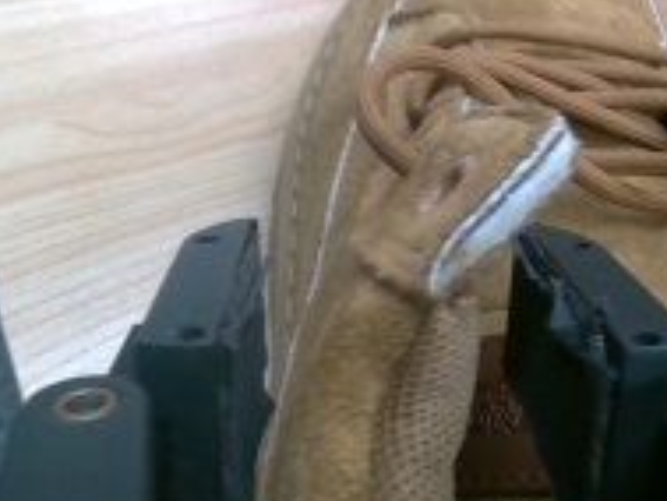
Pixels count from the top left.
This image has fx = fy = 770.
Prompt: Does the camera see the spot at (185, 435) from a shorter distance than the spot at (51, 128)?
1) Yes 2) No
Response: 1

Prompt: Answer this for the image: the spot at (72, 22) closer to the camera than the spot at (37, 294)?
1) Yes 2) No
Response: 2

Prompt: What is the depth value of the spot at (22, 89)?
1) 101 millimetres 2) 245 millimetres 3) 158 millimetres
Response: 2

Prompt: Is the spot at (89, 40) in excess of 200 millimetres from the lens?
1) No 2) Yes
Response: 2

